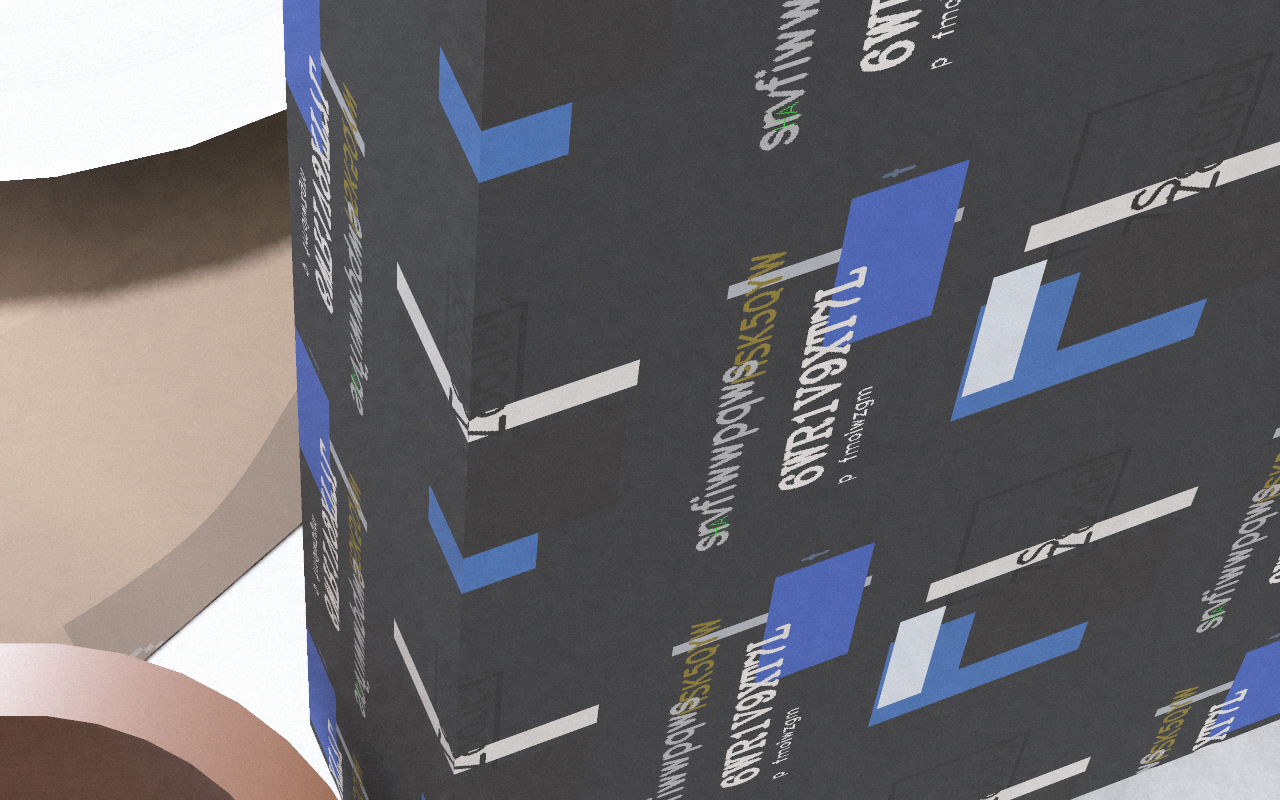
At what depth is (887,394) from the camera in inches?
15.59

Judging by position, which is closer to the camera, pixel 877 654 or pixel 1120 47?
pixel 1120 47

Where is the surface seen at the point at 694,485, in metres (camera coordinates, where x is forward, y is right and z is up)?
(0.395, 0.006, -0.009)

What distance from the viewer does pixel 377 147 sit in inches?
14.21

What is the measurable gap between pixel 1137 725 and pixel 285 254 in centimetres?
15.0

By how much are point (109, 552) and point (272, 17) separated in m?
0.090

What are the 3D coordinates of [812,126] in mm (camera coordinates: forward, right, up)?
(341, 16, 25)

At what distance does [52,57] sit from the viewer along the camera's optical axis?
0.574m

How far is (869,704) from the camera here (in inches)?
18.51

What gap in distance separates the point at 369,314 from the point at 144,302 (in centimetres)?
18.1

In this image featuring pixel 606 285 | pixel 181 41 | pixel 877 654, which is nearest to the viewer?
pixel 606 285

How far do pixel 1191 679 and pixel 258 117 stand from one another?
0.533 ft

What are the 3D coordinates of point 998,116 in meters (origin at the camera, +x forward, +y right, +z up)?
(0.354, 0.034, 0.027)

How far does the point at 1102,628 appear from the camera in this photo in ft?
1.580

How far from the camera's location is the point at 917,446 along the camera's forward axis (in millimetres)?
410

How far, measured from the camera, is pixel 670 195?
1.120ft

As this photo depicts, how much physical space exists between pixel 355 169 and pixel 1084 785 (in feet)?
0.650

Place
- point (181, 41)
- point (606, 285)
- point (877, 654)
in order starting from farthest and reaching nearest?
point (181, 41) → point (877, 654) → point (606, 285)

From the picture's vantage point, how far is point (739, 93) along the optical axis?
331 mm

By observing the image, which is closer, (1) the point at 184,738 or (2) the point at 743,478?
(2) the point at 743,478

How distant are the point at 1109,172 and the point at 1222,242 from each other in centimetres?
3.0

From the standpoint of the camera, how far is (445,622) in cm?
40.8

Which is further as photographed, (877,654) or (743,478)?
(877,654)
